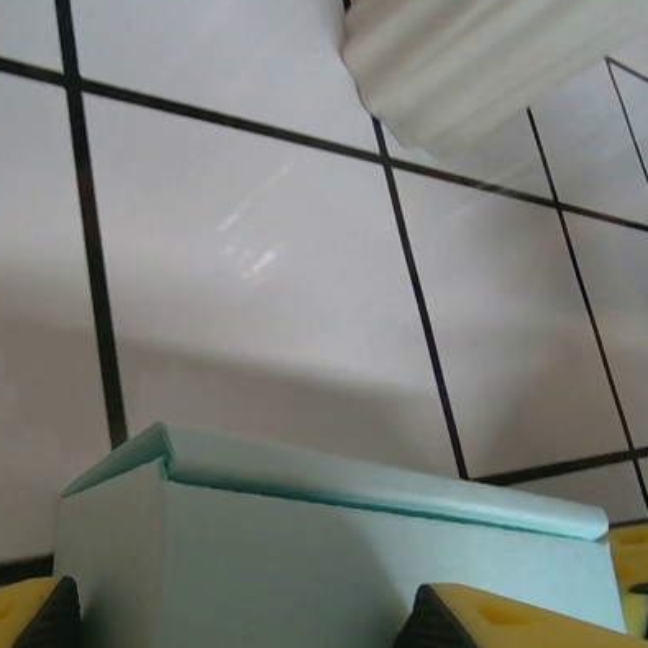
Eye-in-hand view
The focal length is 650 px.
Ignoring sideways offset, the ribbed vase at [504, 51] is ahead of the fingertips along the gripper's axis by 12 centimetres.
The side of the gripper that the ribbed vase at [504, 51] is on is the right.
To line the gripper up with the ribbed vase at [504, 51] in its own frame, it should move 7 centimetres right and 7 centimetres up.
